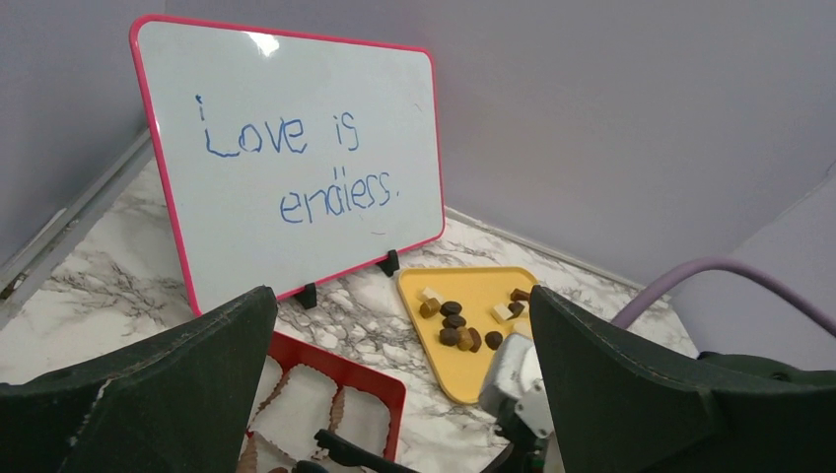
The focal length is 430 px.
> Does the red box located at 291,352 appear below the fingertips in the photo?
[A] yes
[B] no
A
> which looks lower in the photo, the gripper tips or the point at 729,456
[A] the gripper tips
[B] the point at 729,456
B
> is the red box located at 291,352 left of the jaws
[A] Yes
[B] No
A
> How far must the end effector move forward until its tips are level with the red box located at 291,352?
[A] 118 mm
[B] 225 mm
A
